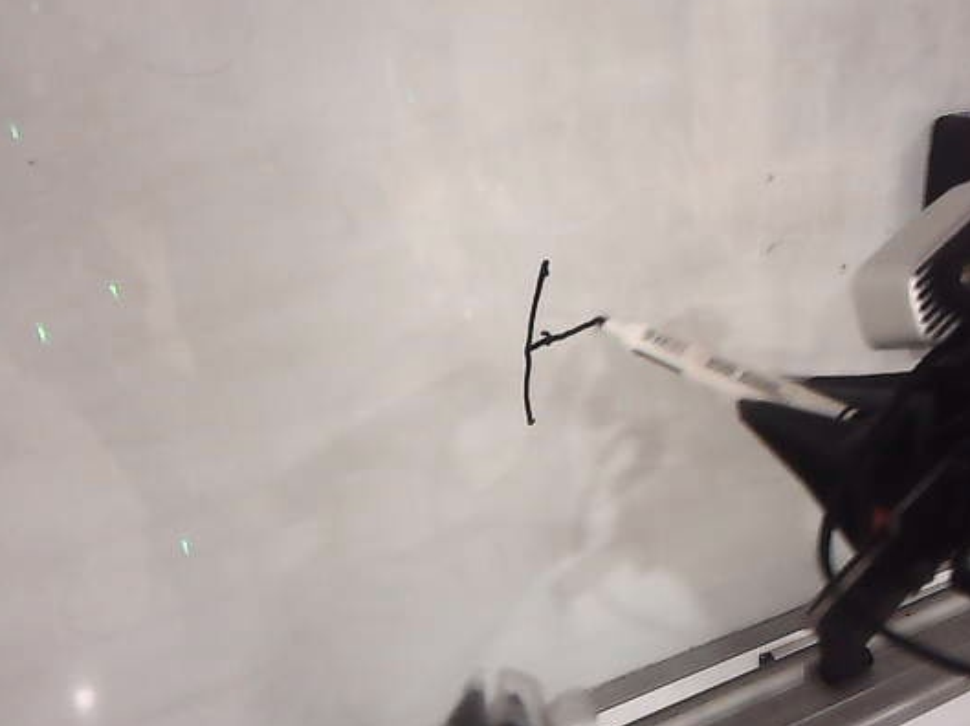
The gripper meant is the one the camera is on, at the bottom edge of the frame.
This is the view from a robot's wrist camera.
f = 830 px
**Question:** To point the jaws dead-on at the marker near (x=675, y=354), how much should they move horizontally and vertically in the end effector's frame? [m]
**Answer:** 0.052 metres right, then 0.079 metres down

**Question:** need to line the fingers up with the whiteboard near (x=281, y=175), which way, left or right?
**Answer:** left

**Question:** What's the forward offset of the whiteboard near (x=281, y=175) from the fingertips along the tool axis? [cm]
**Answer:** 23.9 centimetres

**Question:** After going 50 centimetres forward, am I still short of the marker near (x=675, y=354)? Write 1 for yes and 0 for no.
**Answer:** 0

